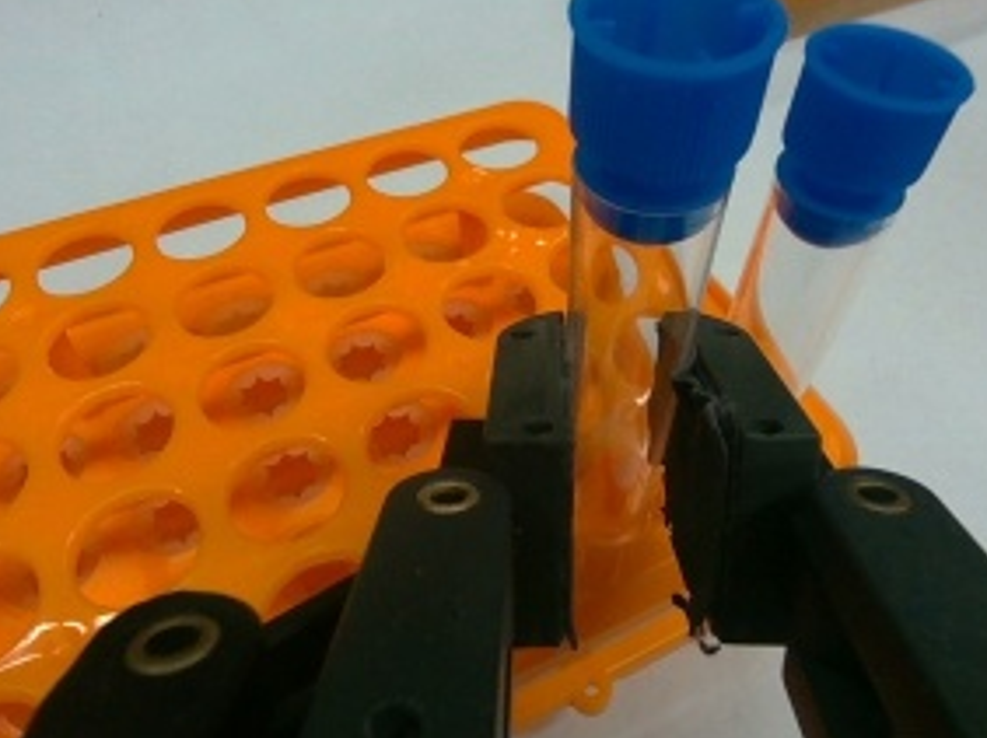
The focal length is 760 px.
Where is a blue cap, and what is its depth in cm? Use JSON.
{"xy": [677, 22], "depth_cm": 5.5}
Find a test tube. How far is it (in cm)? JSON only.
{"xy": [883, 92], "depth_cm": 7.4}
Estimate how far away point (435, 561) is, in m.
0.063
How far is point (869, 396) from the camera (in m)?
0.194
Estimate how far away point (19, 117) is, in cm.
26.3
